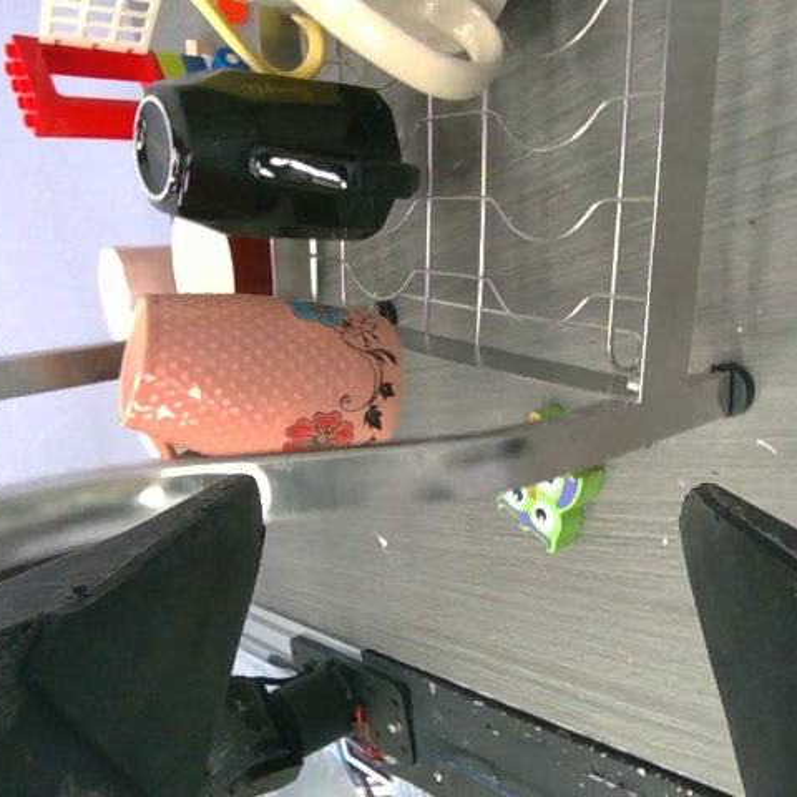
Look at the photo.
Question: In the camera view, which way is the green owl packet from the salmon mug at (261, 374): left or right? Return JSON.
Answer: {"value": "right"}

Question: Within the camera frame, is the salmon mug situated up or down from the green owl packet? Return JSON.
Answer: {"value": "up"}

